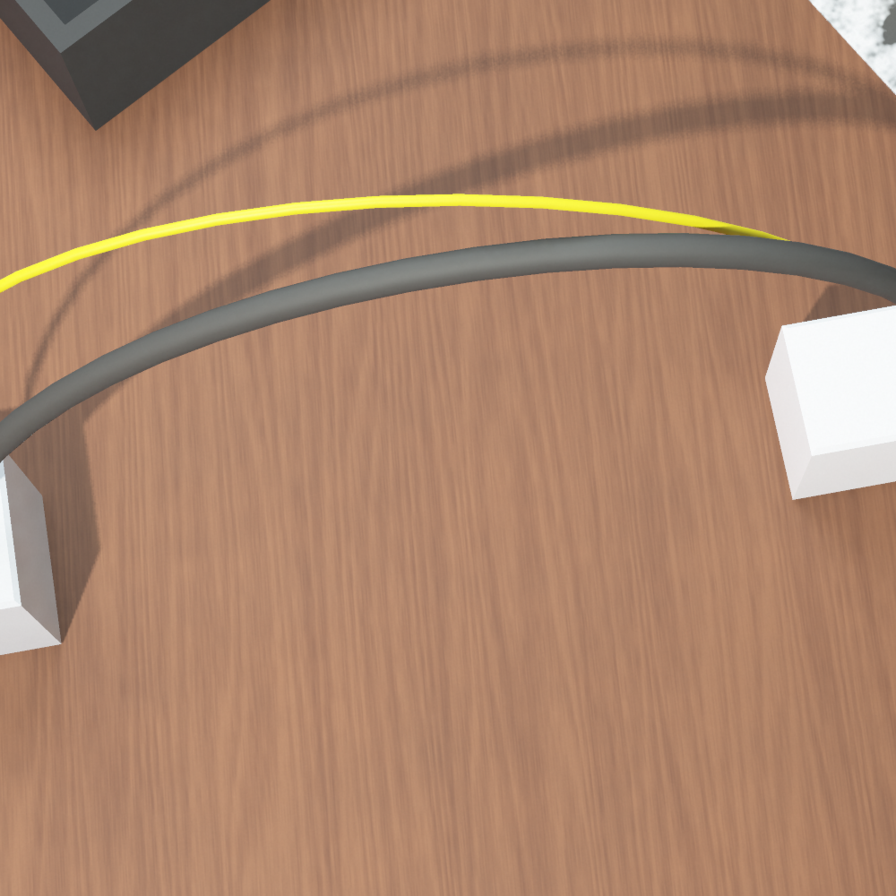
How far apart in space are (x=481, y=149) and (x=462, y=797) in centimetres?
27.5

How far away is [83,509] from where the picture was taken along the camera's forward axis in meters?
0.919

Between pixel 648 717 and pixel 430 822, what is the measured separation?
0.312 feet

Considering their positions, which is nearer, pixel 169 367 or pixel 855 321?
pixel 855 321

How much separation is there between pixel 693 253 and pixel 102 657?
1.083 ft

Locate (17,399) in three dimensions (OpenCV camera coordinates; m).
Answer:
(-0.179, -0.020, 0.934)

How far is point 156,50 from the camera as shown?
94.5 cm

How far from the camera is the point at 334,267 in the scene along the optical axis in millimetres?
945

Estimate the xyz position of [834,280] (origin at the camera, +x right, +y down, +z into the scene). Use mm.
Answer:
(124, -54, 722)

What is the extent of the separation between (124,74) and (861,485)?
349mm

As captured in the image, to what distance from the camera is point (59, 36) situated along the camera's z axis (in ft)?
2.936

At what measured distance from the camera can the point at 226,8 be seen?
0.957m

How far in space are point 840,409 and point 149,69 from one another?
12.92 inches

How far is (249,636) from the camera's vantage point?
0.902 meters

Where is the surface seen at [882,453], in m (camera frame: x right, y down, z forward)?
(0.166, 0.002, 0.861)

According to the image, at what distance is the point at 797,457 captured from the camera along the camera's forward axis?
2.877 ft

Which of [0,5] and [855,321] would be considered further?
[0,5]

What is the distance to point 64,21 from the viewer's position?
0.976 m

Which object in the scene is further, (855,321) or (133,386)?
(133,386)

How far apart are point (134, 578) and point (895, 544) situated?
1.007 ft

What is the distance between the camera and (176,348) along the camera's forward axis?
736mm
